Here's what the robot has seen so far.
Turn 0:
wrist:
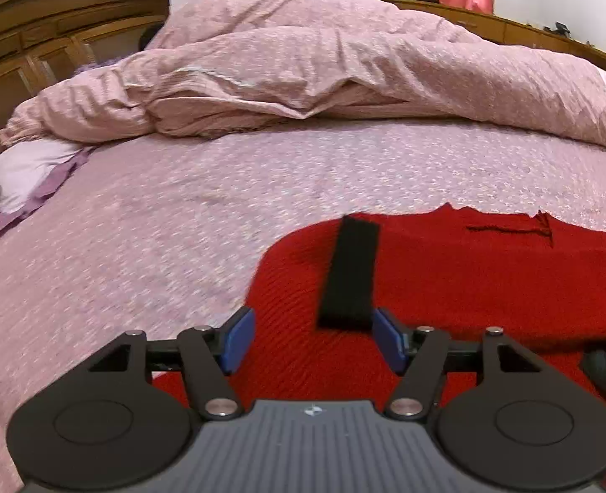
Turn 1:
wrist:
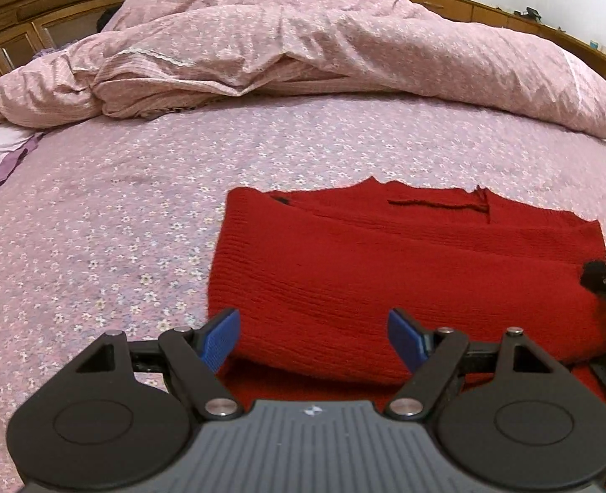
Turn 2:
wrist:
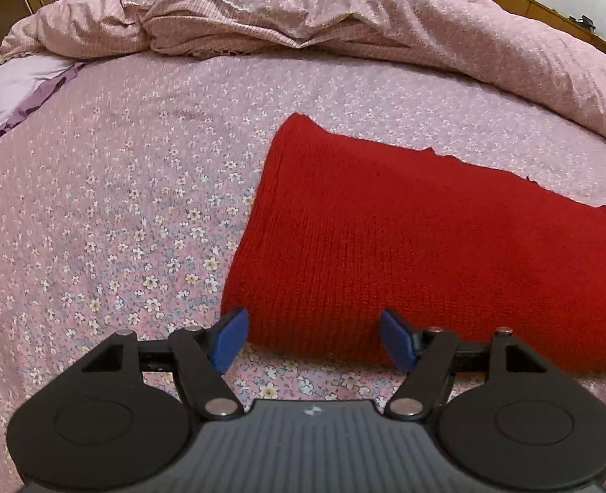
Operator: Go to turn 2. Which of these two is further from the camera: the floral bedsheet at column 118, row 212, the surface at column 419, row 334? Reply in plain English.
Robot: Between the floral bedsheet at column 118, row 212 and the surface at column 419, row 334, the one lying at greater depth is the floral bedsheet at column 118, row 212.
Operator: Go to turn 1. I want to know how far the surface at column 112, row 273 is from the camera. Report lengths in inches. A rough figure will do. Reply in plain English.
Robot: In camera coordinates, the surface at column 112, row 273 has a depth of 10 inches.
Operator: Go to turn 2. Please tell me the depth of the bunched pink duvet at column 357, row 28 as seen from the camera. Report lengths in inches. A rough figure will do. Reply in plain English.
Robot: The estimated depth of the bunched pink duvet at column 357, row 28 from the camera is 17 inches.
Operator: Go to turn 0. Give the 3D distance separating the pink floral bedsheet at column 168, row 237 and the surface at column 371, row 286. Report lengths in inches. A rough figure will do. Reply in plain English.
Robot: A straight line from the pink floral bedsheet at column 168, row 237 to the surface at column 371, row 286 would be 9 inches long.
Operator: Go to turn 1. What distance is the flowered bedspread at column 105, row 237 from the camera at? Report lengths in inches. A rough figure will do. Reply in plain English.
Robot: The flowered bedspread at column 105, row 237 has a depth from the camera of 11 inches.
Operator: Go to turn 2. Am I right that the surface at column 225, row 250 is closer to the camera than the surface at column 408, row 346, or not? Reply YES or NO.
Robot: NO.
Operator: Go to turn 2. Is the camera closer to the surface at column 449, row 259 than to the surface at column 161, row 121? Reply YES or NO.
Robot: YES.
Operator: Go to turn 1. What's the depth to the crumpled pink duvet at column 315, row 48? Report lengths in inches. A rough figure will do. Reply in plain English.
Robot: The distance between the lens and the crumpled pink duvet at column 315, row 48 is 18 inches.
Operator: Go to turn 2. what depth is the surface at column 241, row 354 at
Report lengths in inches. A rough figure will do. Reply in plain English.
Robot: The range from the camera to the surface at column 241, row 354 is 7 inches.
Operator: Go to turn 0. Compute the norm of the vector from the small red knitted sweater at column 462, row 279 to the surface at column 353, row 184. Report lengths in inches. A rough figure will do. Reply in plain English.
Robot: The actual distance between the small red knitted sweater at column 462, row 279 and the surface at column 353, row 184 is close to 8 inches.
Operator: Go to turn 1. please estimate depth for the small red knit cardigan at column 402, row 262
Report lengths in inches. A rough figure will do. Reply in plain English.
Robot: The z-distance from the camera to the small red knit cardigan at column 402, row 262 is 9 inches.
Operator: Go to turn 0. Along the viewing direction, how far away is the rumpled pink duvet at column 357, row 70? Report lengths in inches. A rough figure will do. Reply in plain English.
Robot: The range from the camera to the rumpled pink duvet at column 357, row 70 is 19 inches.
